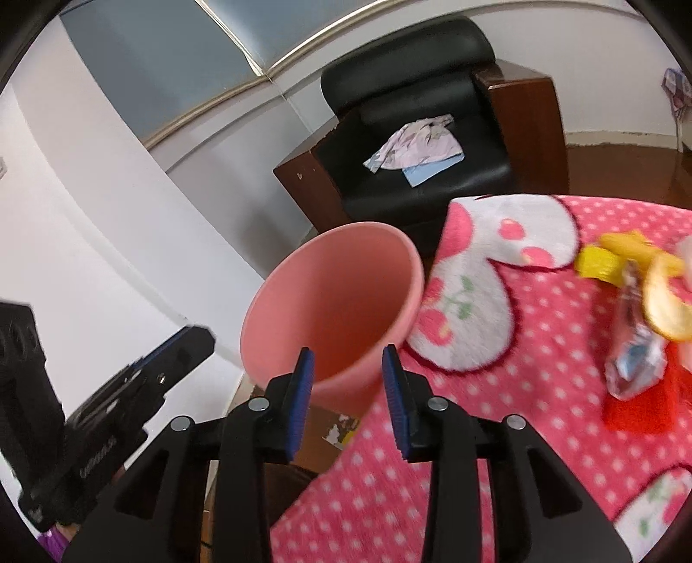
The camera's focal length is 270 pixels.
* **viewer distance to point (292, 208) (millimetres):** 1388
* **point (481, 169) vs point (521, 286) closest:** point (521, 286)
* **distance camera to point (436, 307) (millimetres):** 220
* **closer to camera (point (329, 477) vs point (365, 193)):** point (329, 477)
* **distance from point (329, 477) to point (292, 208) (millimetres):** 1375
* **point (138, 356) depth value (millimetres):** 660
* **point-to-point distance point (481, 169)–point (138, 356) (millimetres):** 1179
